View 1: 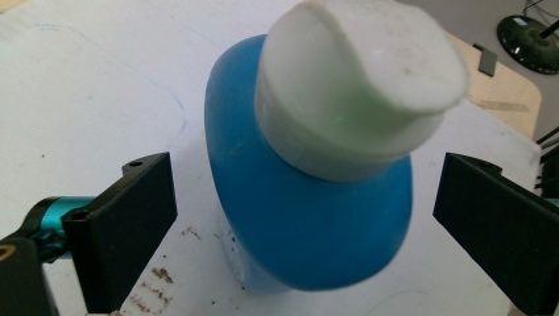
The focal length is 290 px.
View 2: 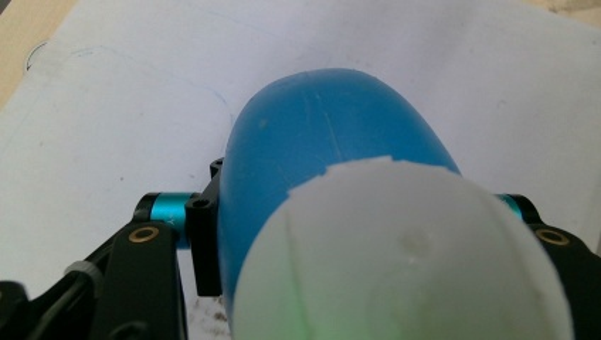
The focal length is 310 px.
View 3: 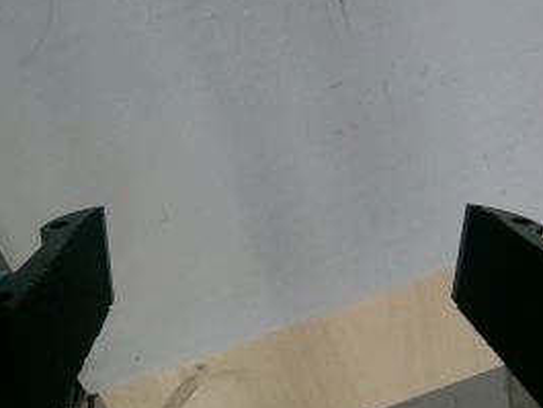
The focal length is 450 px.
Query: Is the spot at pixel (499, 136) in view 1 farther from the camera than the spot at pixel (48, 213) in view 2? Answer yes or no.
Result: Yes
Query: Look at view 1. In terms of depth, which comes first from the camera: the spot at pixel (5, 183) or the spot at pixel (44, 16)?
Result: The spot at pixel (5, 183)
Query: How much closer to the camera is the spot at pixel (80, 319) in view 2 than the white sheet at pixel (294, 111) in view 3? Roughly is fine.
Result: 19 cm
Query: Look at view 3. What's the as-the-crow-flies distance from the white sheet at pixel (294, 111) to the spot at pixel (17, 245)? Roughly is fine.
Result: 18 cm
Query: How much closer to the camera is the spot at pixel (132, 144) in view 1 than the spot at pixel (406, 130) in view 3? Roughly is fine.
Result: 4 cm
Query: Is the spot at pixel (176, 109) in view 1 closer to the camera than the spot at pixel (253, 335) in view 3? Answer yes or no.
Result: Yes
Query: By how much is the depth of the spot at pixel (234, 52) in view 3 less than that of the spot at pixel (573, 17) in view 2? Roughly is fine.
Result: 5 cm
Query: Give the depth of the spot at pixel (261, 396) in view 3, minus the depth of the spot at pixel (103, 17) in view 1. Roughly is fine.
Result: 7 cm
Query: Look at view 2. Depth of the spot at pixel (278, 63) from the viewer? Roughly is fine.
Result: 27 cm
